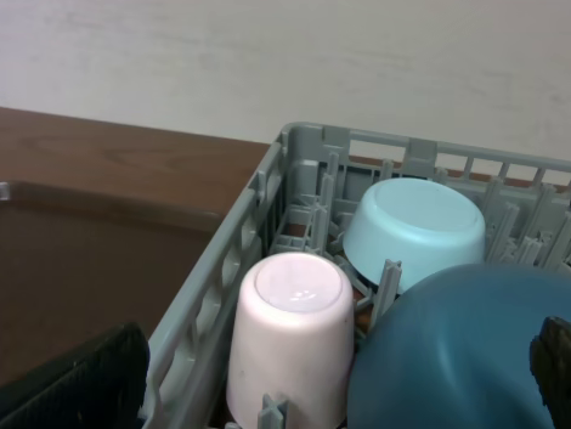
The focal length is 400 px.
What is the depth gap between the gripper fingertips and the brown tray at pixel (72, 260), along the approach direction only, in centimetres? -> approximately 21.8 centimeters
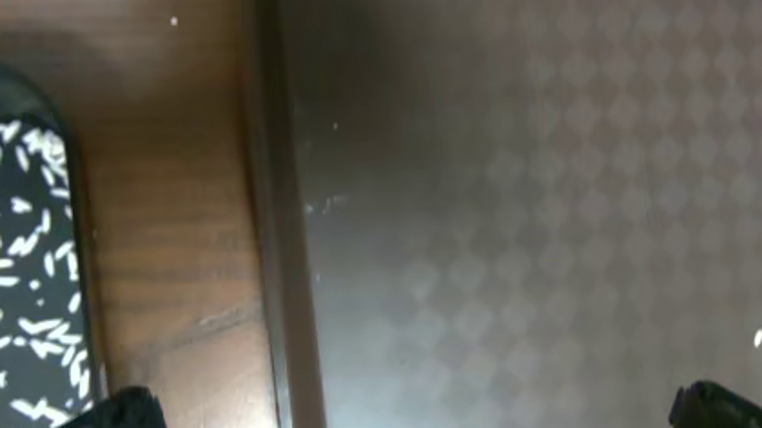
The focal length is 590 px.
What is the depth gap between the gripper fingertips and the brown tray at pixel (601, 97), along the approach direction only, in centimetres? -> approximately 15.2 centimeters
